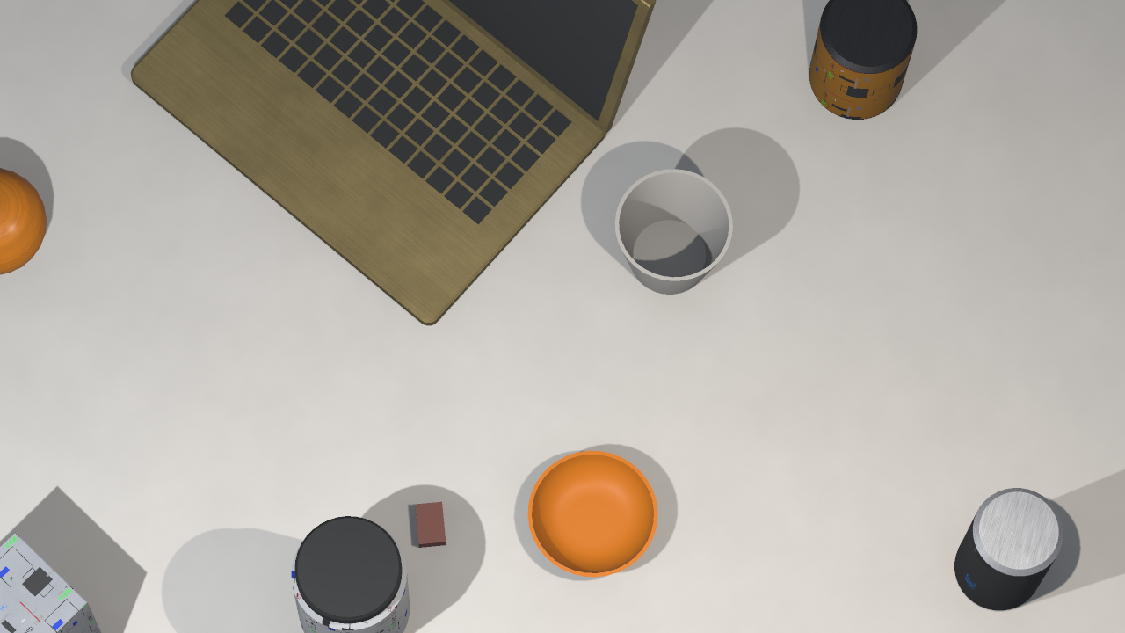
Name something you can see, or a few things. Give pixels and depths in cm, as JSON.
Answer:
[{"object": "bowl", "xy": [592, 513], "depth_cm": 288.1}, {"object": "can", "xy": [1008, 549], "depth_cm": 275.8}]

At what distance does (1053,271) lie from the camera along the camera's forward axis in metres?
2.949

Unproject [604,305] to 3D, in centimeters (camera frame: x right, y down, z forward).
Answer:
(3.2, -0.8, 293.4)

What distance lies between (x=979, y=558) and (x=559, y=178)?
0.455 m

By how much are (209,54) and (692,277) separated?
428 millimetres

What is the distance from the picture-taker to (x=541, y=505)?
9.424 feet

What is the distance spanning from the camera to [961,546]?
2832 mm

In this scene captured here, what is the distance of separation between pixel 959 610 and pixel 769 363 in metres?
0.239

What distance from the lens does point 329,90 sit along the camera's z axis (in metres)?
2.967

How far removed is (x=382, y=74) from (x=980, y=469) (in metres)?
0.556

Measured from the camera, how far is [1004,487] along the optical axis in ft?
9.506

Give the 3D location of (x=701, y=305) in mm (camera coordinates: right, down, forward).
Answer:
(107, -8, 2935)

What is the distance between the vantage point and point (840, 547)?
288.1 centimetres

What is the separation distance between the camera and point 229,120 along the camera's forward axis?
295.9 centimetres

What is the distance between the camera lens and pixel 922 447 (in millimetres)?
2905
